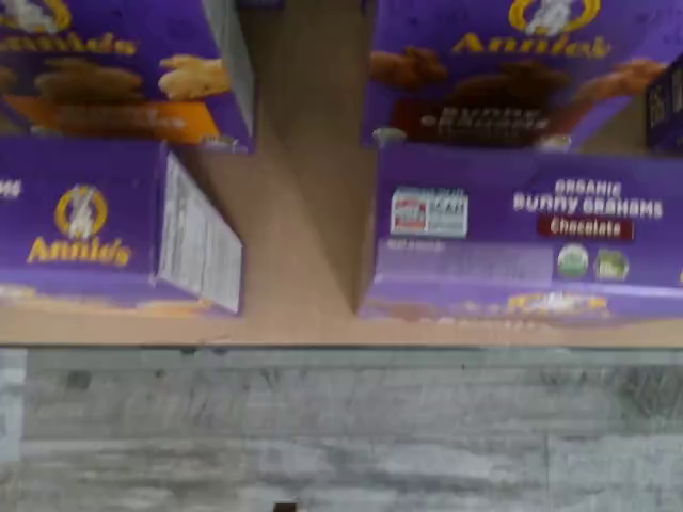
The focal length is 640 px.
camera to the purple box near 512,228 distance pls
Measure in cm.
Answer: Along the camera's viewing axis, the purple box near 512,228 is 20.8 centimeters out.
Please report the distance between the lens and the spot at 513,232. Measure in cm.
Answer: The camera's distance to the spot at 513,232 comes out to 20.7 centimeters.
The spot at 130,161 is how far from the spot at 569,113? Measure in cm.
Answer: Measured point to point, the spot at 569,113 and the spot at 130,161 are 24.2 centimeters apart.
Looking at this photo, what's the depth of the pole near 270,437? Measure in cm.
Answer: I can't find the pole in this picture.
